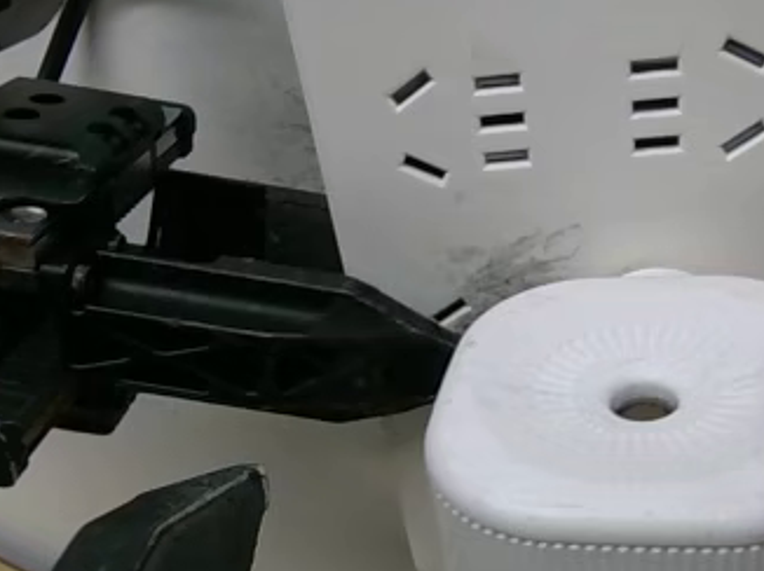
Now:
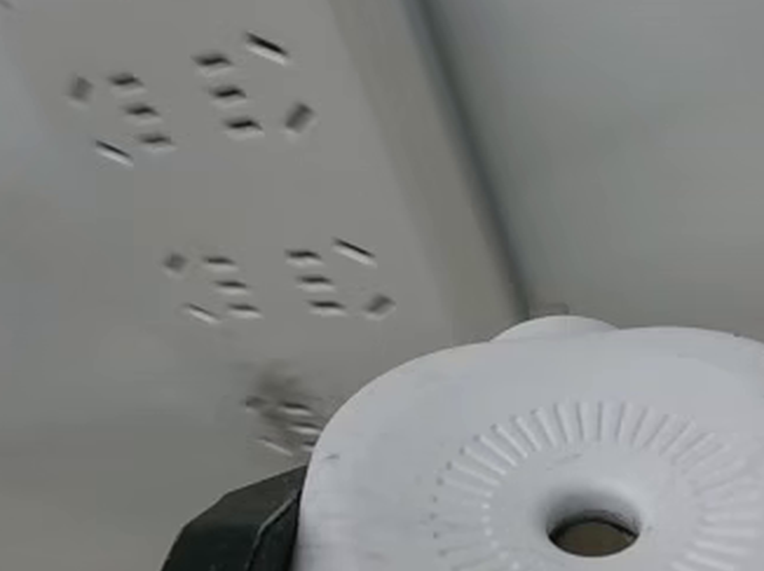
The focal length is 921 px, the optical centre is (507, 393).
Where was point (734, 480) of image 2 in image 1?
moved
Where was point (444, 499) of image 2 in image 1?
moved
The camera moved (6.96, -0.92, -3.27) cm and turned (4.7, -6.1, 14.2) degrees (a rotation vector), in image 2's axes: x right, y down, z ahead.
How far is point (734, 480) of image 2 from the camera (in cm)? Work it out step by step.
Same point in image 1: it moved, so can't triangulate
Estimated depth ≈ 8.3 cm
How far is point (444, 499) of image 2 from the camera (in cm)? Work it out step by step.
Same point in image 1: it moved, so can't triangulate
Estimated depth ≈ 8.5 cm
